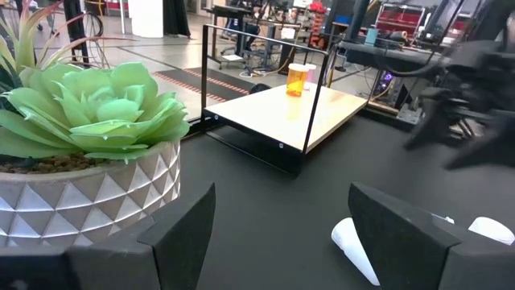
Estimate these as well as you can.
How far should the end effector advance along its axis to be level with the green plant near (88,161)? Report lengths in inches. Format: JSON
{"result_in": 0.9}
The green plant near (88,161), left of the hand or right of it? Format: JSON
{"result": "left"}
